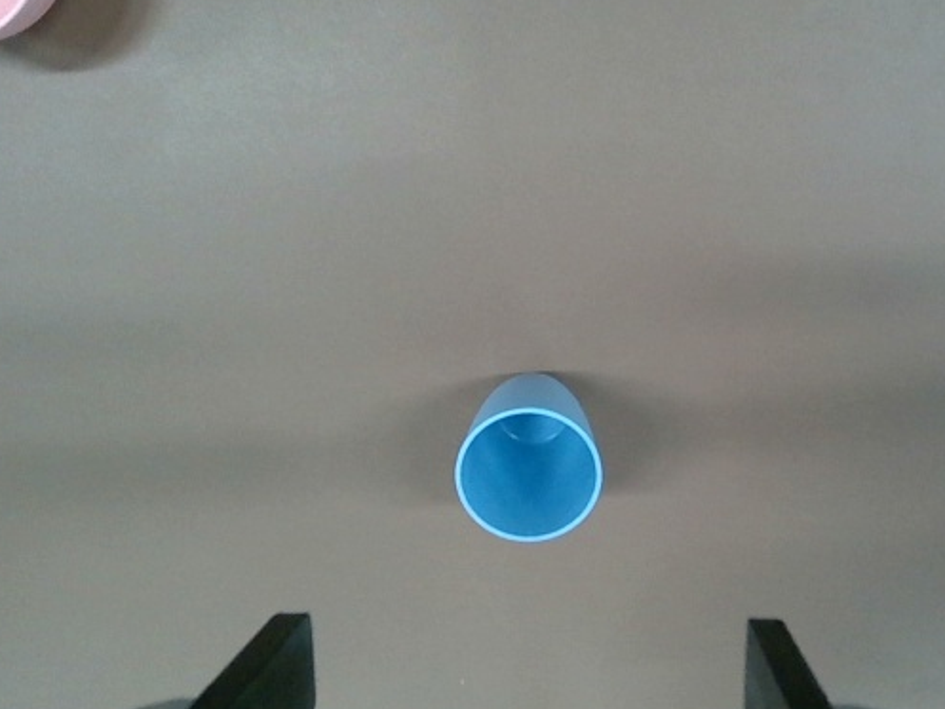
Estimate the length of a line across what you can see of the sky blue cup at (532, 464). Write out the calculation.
Real size: about 8.3 cm
Opposite edges: (479, 411), (584, 516)
Size in the image = sqrt((584 - 479)^2 + (516 - 411)^2) = 148 px
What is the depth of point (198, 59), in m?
0.431
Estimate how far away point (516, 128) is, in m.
0.445
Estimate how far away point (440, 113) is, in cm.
44.2
